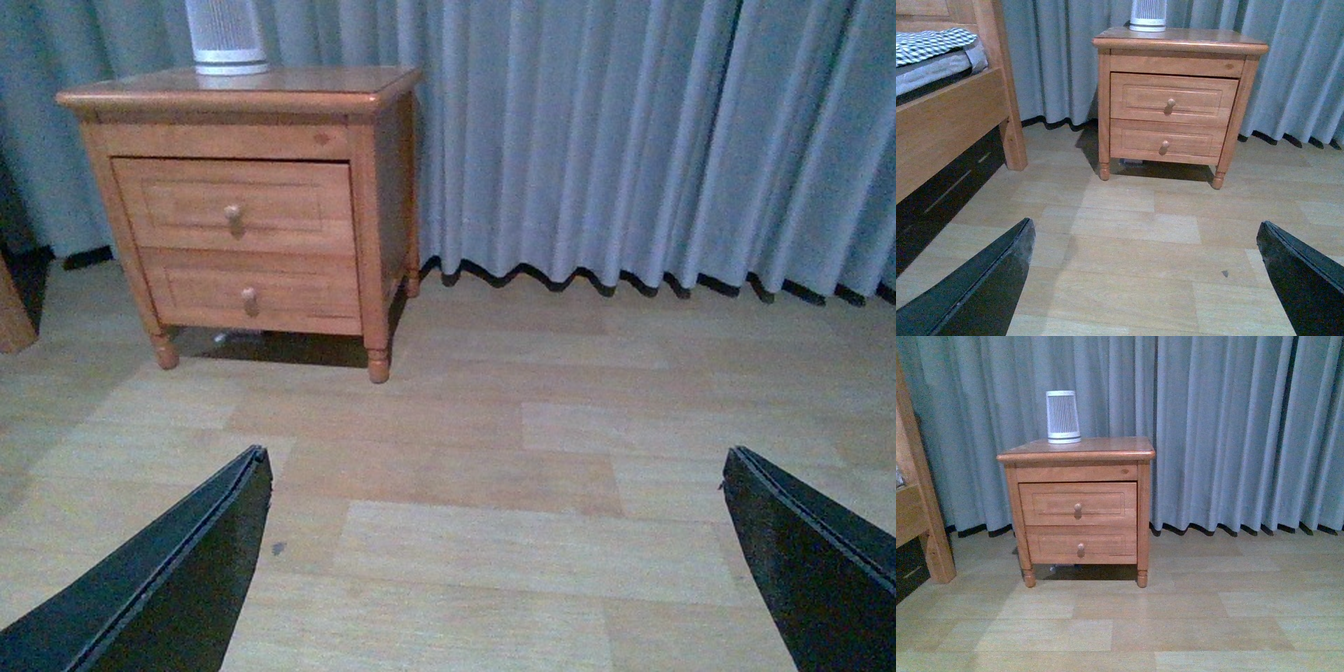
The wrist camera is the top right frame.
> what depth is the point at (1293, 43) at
That's 1.066 metres.
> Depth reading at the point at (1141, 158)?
Looks like 0.957 metres.
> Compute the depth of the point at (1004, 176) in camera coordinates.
I'd estimate 1.027 metres.
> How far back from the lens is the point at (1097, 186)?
About 0.999 metres from the camera.
